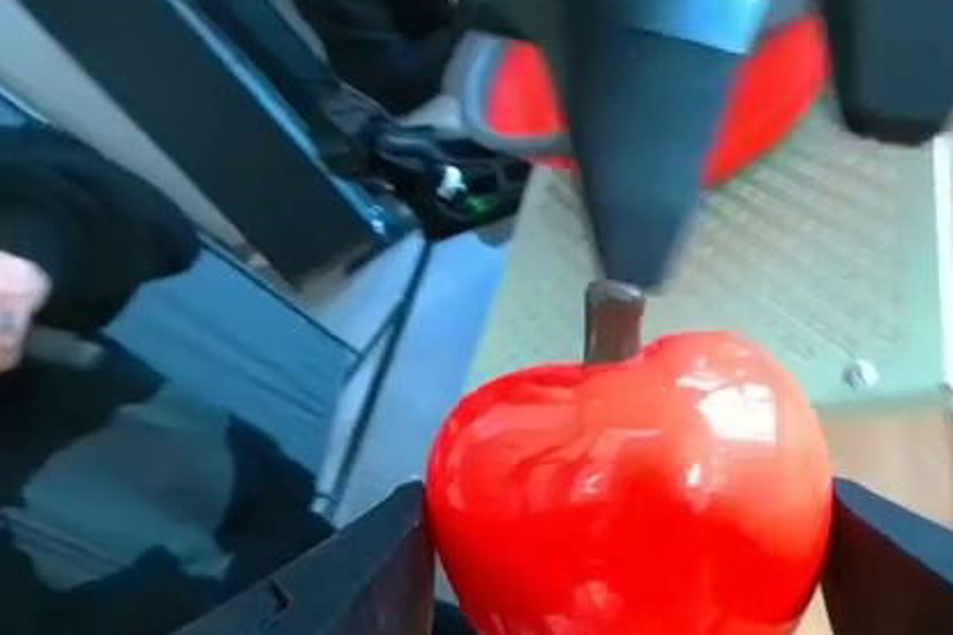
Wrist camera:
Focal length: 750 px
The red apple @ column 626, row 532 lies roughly 1.0 inches from the fingertips.
